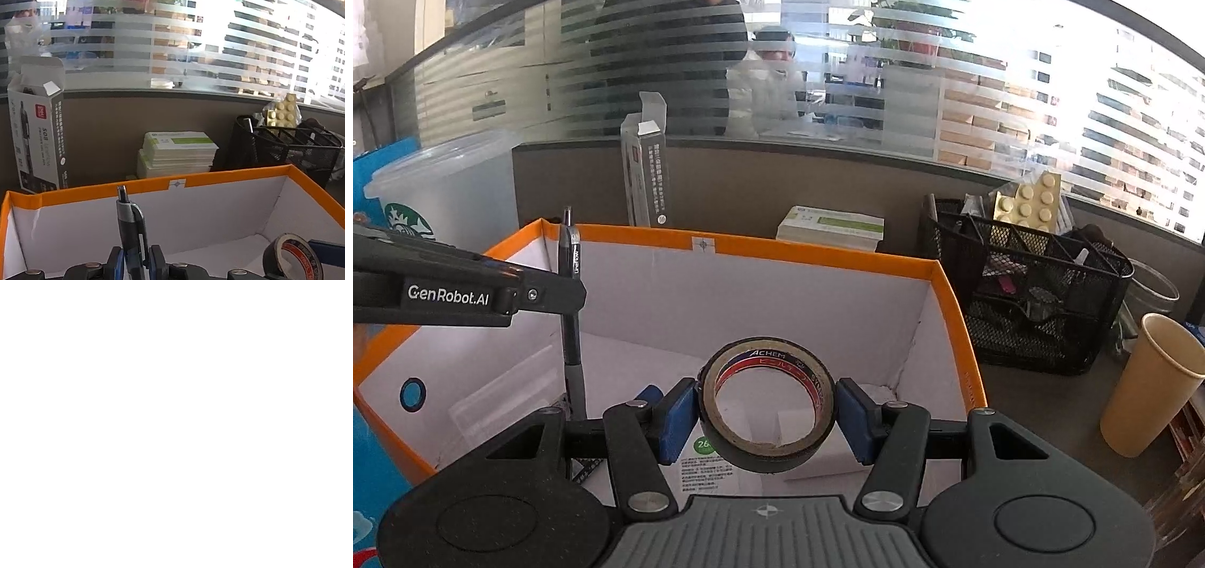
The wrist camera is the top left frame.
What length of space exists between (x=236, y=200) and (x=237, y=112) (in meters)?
0.195

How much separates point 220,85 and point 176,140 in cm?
11.2

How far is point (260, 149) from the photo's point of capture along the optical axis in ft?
1.205

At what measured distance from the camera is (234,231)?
296mm

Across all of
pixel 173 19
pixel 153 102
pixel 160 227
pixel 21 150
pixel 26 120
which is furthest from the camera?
pixel 153 102

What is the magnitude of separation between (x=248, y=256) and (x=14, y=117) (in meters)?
0.320

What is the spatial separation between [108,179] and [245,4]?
1.107 feet

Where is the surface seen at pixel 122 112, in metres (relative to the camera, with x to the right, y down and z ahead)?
(-0.067, -0.038, 0.368)

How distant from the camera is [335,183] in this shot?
0.485 metres

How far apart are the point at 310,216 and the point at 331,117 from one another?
34.8 centimetres

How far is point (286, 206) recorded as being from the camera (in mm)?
287

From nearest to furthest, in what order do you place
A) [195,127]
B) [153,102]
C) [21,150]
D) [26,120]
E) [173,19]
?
[26,120]
[21,150]
[173,19]
[153,102]
[195,127]

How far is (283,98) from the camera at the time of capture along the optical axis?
1.478 ft

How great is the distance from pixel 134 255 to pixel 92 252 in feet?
0.393

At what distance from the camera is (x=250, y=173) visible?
0.258 meters

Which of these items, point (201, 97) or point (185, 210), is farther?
point (201, 97)

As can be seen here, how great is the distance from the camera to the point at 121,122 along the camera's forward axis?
14.68 inches

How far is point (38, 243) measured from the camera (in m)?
0.200

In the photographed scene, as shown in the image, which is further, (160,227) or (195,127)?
(195,127)

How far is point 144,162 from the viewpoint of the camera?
14.48 inches

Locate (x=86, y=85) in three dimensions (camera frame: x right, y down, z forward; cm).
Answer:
(-11.1, -7.4, 34.5)

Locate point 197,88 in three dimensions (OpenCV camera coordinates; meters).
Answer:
(0.037, -0.077, 0.400)

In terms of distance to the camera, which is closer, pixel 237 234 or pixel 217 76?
pixel 237 234
